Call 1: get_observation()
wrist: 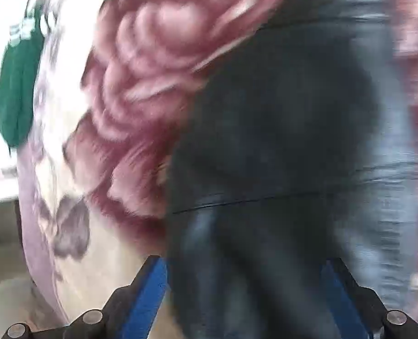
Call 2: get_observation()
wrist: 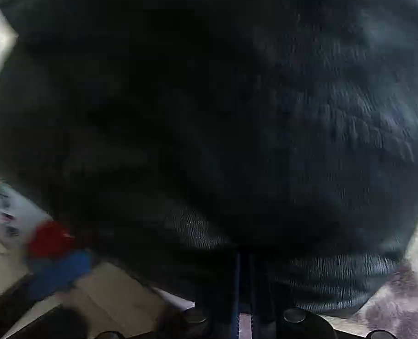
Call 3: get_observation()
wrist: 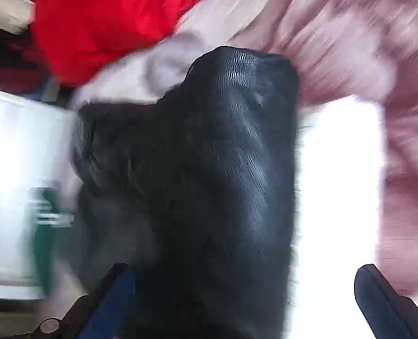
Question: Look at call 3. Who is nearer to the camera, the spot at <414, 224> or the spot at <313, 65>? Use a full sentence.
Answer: In the depth comparison of the spot at <414, 224> and the spot at <313, 65>, the closer one is the spot at <414, 224>.

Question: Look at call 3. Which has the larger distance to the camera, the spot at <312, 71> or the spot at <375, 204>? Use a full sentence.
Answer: Of the spot at <312, 71> and the spot at <375, 204>, the one farther from the camera is the spot at <312, 71>.

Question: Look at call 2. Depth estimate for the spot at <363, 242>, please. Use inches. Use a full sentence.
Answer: The distance between the lens and the spot at <363, 242> is 4.3 in.

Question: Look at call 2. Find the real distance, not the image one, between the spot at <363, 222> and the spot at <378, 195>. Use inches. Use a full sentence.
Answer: The 3D distance between the spot at <363, 222> and the spot at <378, 195> comes to 0.5 in.

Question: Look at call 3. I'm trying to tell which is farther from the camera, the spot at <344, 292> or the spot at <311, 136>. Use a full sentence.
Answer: As for the spot at <344, 292> and the spot at <311, 136>, the farther away is the spot at <311, 136>.

